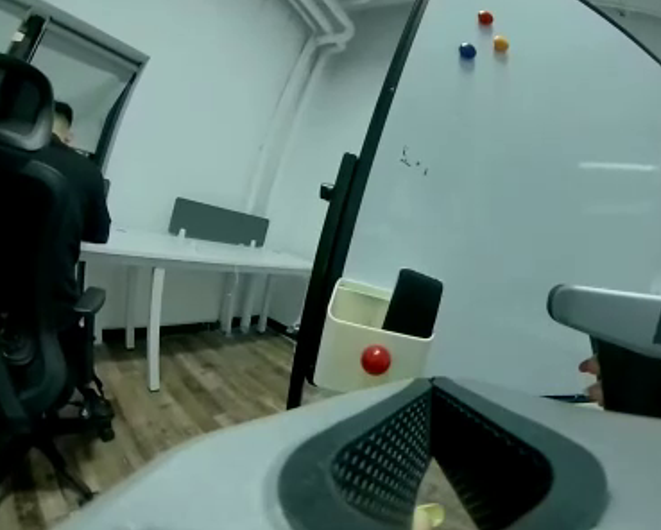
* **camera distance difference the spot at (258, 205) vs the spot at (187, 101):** 0.731 metres
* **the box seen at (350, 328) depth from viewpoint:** 0.280 metres
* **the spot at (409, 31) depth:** 0.332 metres
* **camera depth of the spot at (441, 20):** 0.324 metres
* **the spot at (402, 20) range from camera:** 1.853 metres
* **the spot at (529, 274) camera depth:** 0.342 metres
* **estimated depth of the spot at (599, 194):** 0.311 metres
